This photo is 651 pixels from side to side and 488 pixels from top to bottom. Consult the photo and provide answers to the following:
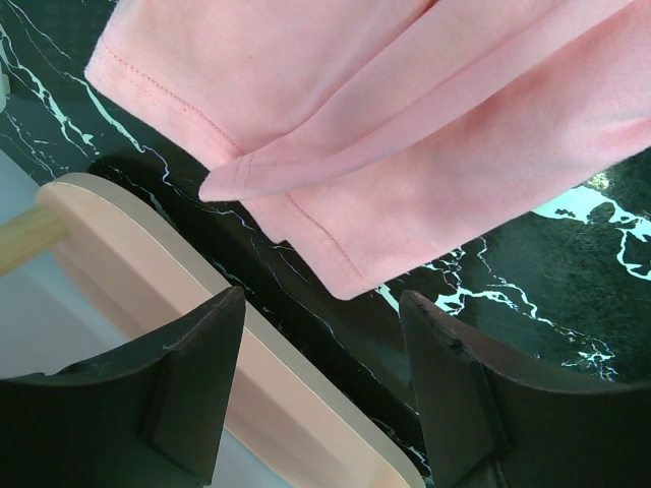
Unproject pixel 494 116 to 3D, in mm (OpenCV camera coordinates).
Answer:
(57, -44, 133)

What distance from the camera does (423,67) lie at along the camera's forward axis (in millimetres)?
127

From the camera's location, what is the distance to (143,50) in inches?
6.38

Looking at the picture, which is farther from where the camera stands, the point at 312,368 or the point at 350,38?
the point at 312,368

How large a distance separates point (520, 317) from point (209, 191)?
15.5 centimetres

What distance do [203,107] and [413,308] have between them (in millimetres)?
132

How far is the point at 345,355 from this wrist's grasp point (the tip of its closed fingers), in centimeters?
13.7

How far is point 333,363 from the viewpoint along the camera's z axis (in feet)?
0.939

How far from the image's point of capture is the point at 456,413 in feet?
0.290

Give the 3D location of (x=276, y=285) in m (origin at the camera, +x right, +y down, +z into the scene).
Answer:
(-0.034, 0.025, 0.262)

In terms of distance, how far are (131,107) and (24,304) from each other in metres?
0.263

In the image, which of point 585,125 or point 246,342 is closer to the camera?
point 585,125

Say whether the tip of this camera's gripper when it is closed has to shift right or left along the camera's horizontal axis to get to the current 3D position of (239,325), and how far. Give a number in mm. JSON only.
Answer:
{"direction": "left", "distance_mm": 29}

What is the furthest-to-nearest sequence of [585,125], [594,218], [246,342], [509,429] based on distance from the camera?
[246,342]
[594,218]
[585,125]
[509,429]

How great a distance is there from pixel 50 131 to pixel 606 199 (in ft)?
1.107

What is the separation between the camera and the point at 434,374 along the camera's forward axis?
106 millimetres

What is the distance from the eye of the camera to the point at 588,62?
4.39 inches

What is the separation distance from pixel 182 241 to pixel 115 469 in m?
0.202

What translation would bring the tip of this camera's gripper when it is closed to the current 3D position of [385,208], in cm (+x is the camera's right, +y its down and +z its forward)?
(2.8, -3.7, 3.0)

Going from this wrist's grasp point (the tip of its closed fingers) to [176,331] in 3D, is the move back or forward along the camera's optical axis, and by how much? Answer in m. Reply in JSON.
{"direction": "back", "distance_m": 0.053}

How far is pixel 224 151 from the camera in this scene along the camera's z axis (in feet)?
0.647

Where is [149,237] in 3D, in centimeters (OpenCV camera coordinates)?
(-11.0, -0.6, 24.5)

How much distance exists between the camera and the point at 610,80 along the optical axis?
111 mm

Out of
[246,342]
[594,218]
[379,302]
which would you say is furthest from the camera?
[246,342]

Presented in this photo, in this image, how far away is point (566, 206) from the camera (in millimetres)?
147

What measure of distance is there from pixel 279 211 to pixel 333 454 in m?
0.210

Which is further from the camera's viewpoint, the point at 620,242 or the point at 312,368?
the point at 312,368
